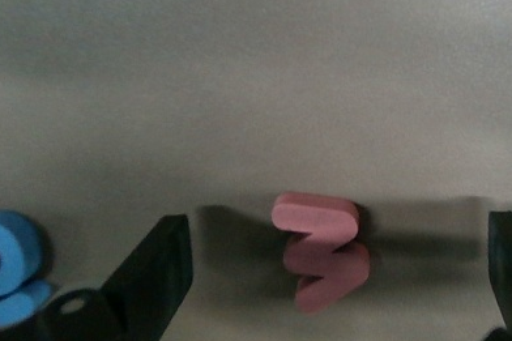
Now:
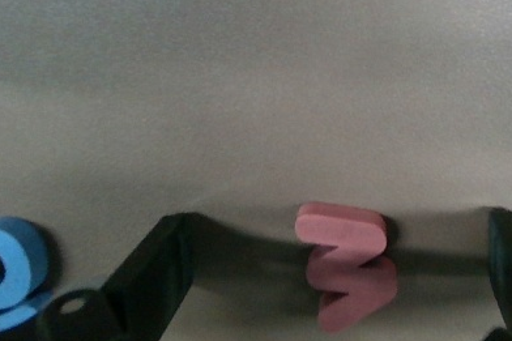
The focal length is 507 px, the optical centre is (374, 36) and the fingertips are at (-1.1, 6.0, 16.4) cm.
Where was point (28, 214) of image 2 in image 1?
[21, 207]
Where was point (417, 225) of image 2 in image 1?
[387, 212]
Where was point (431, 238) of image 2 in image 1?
[402, 224]
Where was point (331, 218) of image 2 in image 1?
[306, 207]
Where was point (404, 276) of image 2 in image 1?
[375, 259]
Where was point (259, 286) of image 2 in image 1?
[239, 269]
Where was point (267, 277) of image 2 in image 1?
[247, 261]
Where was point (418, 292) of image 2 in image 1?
[390, 274]
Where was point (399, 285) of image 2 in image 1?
[370, 268]
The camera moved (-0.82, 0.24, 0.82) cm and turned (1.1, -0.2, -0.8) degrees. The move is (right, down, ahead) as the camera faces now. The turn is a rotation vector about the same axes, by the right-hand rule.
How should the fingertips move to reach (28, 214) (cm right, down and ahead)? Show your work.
In image 1: (21, 207)
Lens distortion: small
With the camera's turn undone = (21, 207) rotated by (-1.1, 0.2, 0.8) degrees = (19, 213)
Shift in x = 19 - 28 = -9 px, too small to triangulate
Estimated depth ≈ 14.4 cm
Right of the camera ≈ -10.0 cm
Down from the camera ≈ 5.1 cm
From the fingertips = (right, down, depth) - fingertips = (-10.0, 5.1, 14.4) - (-1.1, 6.0, 16.4) = (-8.9, -0.9, -2.0) cm
Between the fingers? no
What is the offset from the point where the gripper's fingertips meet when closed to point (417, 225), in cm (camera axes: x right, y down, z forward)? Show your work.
In image 1: (387, 212)
Lens distortion: small
With the camera's turn undone = (387, 212) rotated by (-1.1, 0.2, 0.8) degrees = (386, 223)
Shift in x = 386 - 417 = -31 px
Pixels from centre = 386 - 374 = 12 px
Depth = (focal length · move right - pixels from centre · move ahead) / shift = (507 · (-0.82) - 12 · 0.82) / (-31) = (-415.74 - 9.84) / (-31) = -425.58 / (-31) = 13.7 cm
Right of the camera = (x - centre x) · depth / focal length = (417 - 374) · 13.7 / 507 = 1.2 cm
Down from the camera = (y - centre y) · depth / focal length = (225 - 36) · 13.7 / 507 = 5.1 cm
From the fingertips = (right, down, depth) - fingertips = (1.2, 5.1, 13.7) - (-1.1, 6.0, 16.4) = (2.3, -0.9, -2.7) cm
Between the fingers? maybe
